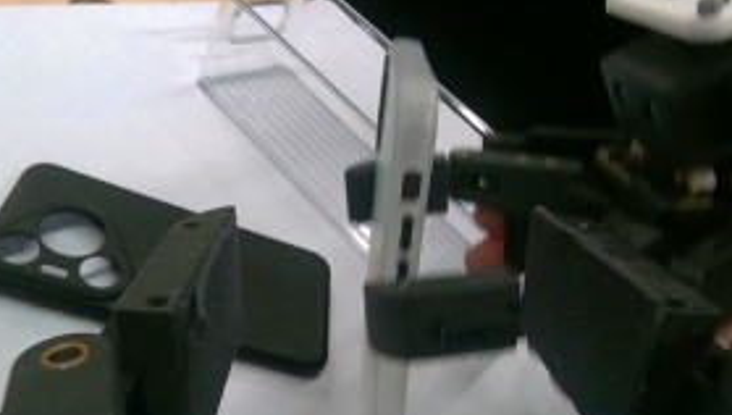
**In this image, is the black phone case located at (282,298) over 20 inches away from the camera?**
No

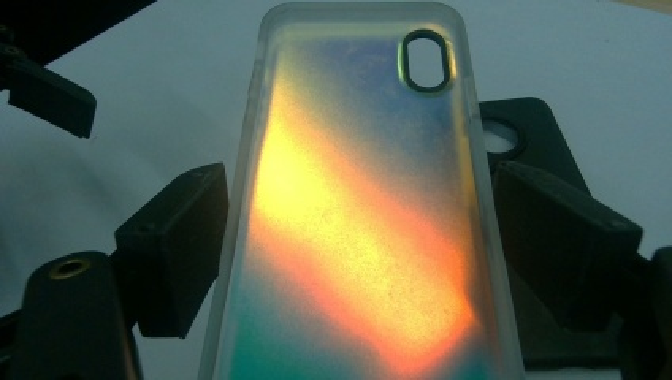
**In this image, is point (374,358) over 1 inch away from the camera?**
Yes

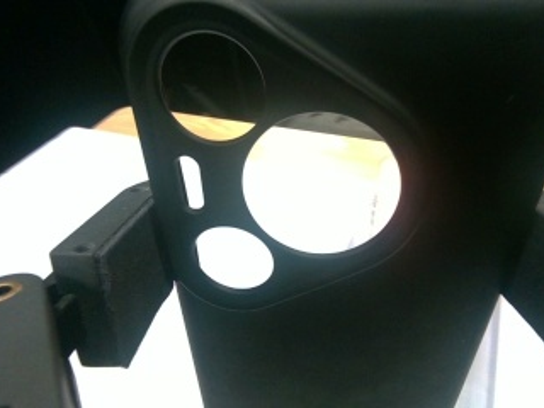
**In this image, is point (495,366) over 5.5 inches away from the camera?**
Yes

